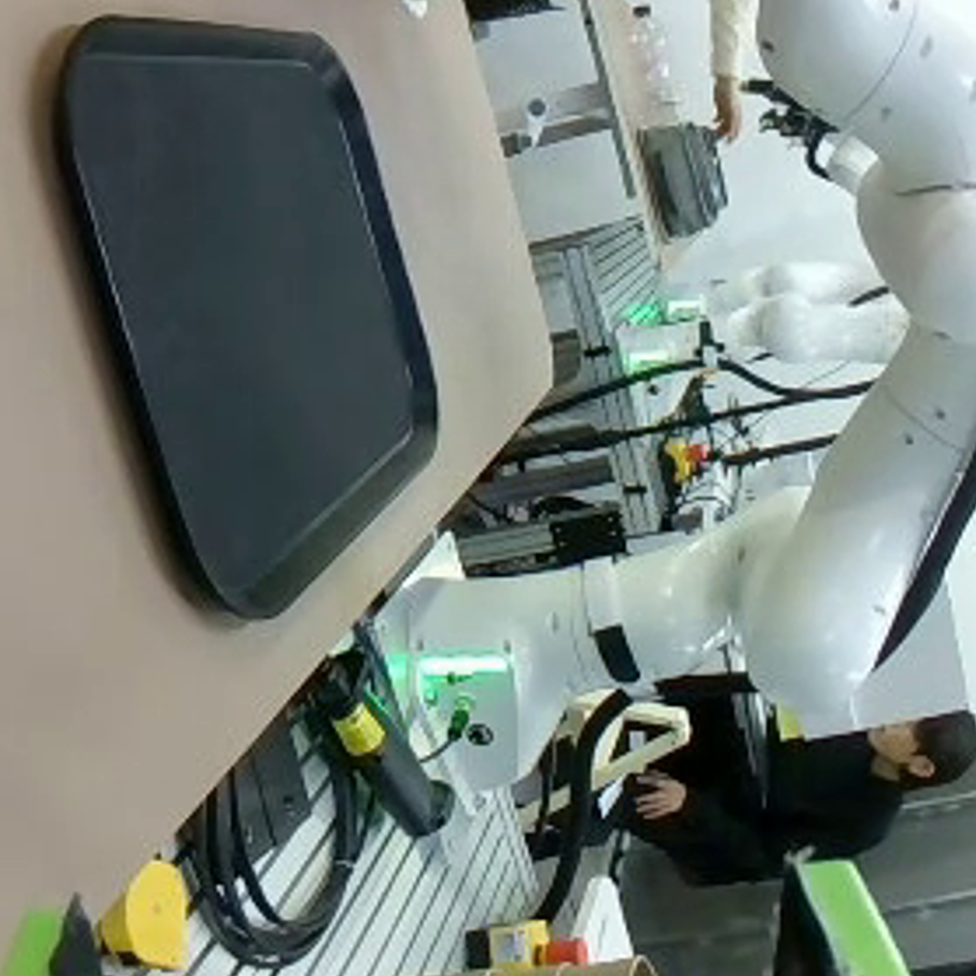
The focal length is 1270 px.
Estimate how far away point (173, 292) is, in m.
0.53
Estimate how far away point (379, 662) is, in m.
0.90
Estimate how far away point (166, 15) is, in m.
0.58
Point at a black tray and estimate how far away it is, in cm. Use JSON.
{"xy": [215, 155], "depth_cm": 59.6}
